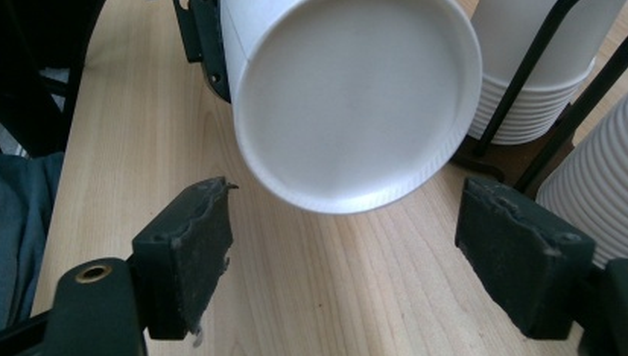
Query: From where the camera is, is the spot at (379,125) the more distant one compared to the spot at (426,206)? Return a boolean.
Result: false
Query: Looking at this photo, is the spot at (310,270) farther from the camera than the spot at (292,75)? Return a boolean.
Result: true
Query: Estimate the distance from the camera to the spot at (488,119). Answer in cm. Roughly is fine. Digits only.
Result: 21
Query: Need depth of the spot at (69,96) from the camera. Answer in cm. Roughly is fine. Digits only.
Result: 34
Query: How far from the spot at (379,125) is the spot at (426,206), in cm? Roughly is fine. Digits only.
Result: 13
Query: How far is the spot at (488,119) from the spot at (496,34), in cm? Roughly is fine. Digits only.
Result: 5
Query: The spot at (496,34): less than 34 cm from camera? Return a boolean.
Result: true
